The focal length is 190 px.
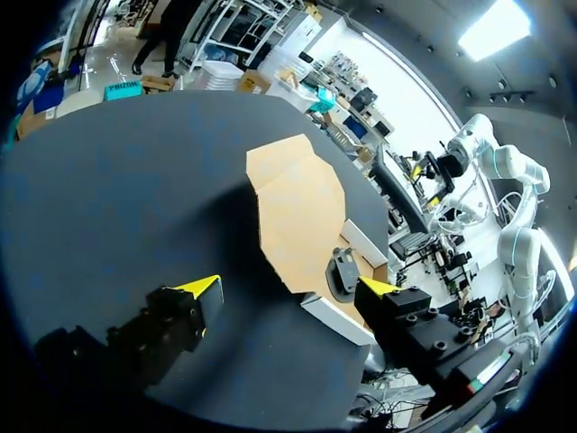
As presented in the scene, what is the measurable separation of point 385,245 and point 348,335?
34.4 centimetres

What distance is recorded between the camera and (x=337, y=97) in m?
3.488

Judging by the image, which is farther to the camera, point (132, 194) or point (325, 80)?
point (325, 80)

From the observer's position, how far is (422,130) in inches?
140.92

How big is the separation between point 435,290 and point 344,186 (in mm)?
4406

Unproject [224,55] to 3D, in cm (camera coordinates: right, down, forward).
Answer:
(-111.4, -263.9, 225.5)

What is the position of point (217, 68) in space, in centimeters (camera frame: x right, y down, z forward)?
(-70.6, -140.4, 136.6)

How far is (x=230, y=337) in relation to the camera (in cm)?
15.9

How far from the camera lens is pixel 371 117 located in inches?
154.07

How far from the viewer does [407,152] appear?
157.01 inches

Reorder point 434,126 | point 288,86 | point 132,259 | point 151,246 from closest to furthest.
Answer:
point 132,259 → point 151,246 → point 288,86 → point 434,126

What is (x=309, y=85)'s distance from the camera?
1.489 metres

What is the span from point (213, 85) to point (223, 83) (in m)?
0.120

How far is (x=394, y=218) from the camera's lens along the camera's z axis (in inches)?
83.80

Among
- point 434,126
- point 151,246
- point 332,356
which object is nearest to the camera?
point 151,246

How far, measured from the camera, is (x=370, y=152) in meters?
4.086

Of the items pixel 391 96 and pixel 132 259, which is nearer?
pixel 132 259

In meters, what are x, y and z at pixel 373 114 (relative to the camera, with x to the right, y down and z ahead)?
(2.017, -2.363, 3.848)

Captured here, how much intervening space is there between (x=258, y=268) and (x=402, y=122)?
198.63 inches

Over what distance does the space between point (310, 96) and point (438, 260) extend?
14.523 ft

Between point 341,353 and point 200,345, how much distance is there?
0.199 m

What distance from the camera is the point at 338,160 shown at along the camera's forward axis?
0.655 m

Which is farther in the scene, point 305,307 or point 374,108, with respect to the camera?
point 374,108
